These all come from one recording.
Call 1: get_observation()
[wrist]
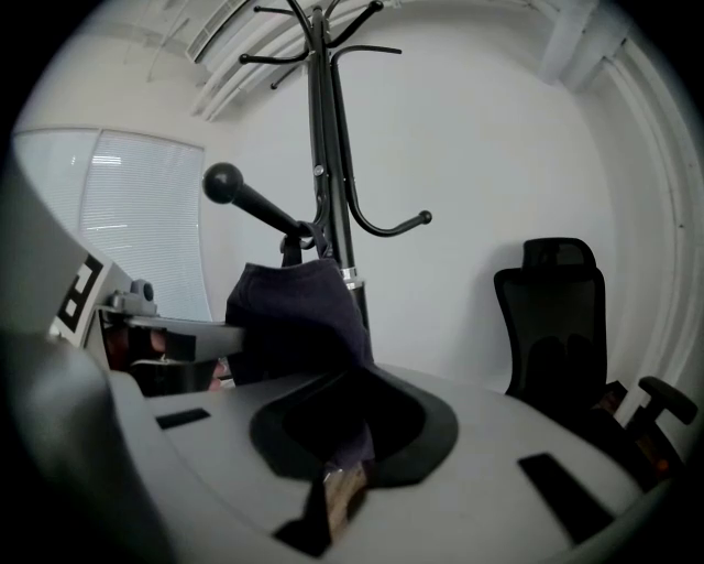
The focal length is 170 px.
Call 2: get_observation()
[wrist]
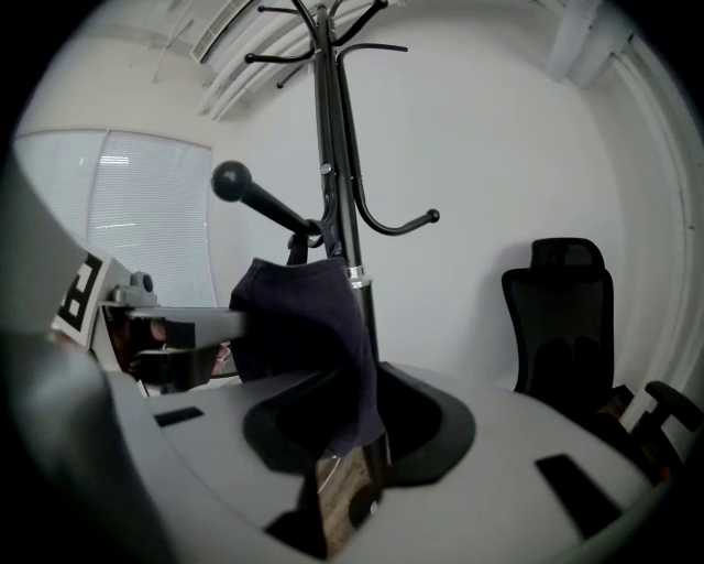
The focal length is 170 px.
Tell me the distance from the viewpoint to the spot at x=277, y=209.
About 11.1 cm
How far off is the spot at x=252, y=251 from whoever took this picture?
About 121.0 cm
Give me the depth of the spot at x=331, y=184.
About 16.0 cm
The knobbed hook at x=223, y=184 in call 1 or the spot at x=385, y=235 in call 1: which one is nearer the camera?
The knobbed hook at x=223, y=184 in call 1
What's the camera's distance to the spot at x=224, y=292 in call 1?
About 123.9 cm
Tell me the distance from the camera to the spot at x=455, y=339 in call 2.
About 72.4 cm
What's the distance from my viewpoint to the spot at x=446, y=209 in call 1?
About 66.5 cm
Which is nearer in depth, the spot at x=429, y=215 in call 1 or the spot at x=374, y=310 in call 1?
The spot at x=429, y=215 in call 1
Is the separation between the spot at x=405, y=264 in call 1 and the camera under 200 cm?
Yes
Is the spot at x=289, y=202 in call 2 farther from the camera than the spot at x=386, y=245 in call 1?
Yes
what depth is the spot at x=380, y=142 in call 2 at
About 72.7 cm
